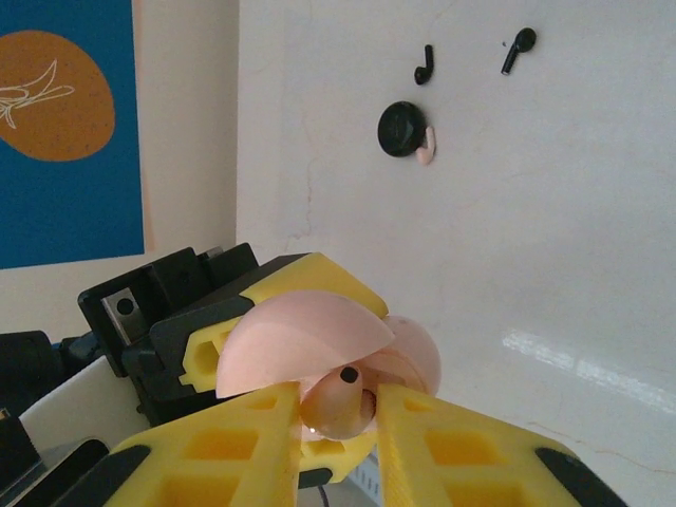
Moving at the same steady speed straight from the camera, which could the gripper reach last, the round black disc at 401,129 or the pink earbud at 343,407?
the round black disc
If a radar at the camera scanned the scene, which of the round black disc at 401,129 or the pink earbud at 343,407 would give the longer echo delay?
the round black disc
